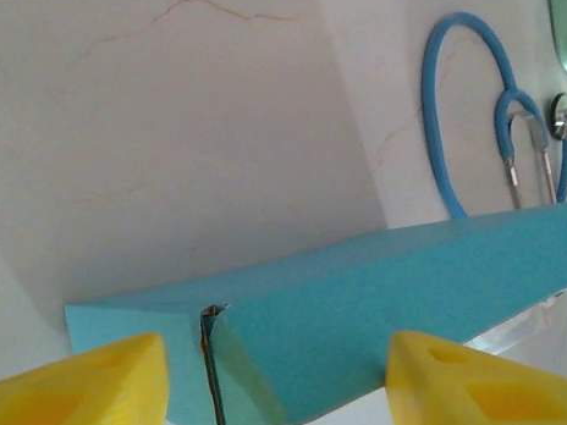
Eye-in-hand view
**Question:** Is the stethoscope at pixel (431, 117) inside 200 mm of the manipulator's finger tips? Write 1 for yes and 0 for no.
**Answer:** 0

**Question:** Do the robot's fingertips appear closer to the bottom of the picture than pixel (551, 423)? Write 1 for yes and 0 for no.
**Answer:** 0

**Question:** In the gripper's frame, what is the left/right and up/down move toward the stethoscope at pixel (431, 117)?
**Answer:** right 114 mm / down 37 mm

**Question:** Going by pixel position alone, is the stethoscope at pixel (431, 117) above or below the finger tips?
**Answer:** above

